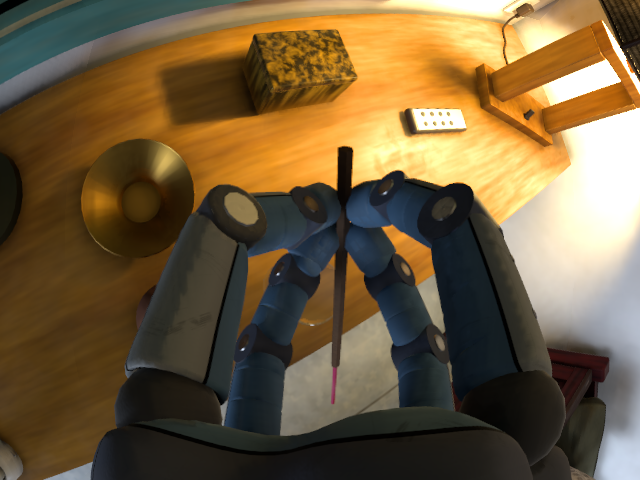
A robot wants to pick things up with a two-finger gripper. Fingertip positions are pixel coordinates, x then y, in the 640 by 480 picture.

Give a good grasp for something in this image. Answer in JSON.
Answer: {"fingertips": [[429, 104], [441, 140]]}

